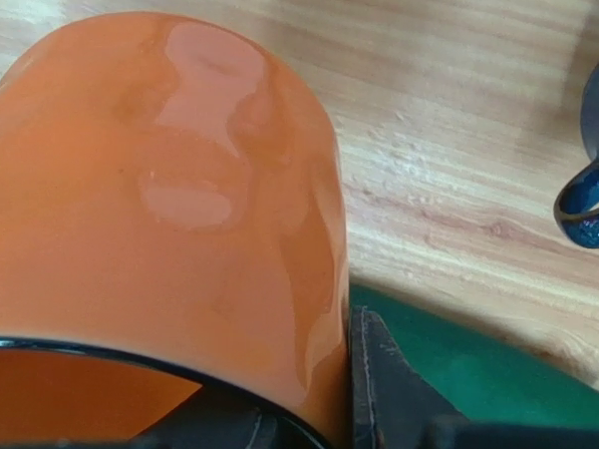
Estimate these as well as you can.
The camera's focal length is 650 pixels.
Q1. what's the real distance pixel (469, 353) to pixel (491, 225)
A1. 5.7 centimetres

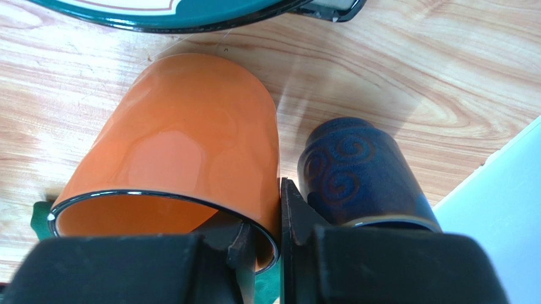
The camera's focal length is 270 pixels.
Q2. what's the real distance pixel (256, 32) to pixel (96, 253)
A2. 12.9 centimetres

